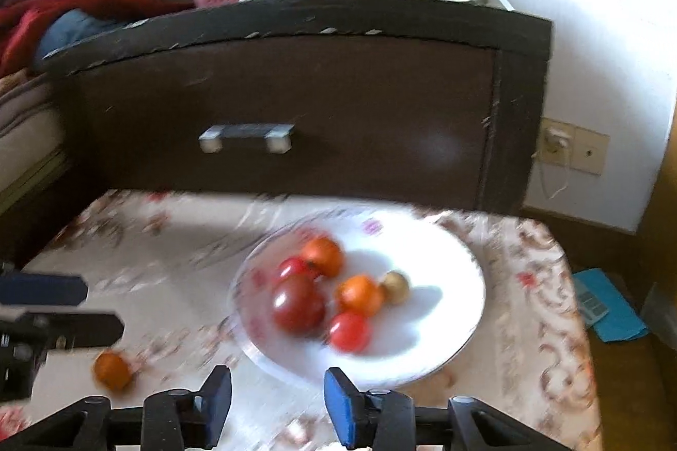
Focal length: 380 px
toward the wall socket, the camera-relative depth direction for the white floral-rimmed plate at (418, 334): farther
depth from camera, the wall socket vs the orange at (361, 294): farther
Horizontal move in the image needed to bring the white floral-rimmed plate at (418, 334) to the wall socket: right.
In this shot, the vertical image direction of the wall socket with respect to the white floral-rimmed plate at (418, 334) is up.
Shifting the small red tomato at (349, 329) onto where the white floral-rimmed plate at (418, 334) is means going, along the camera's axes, 0.05 metres to the right, 0.01 metres down and 0.01 metres forward.
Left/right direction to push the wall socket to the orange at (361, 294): left.
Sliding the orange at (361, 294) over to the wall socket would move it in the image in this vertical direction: up.
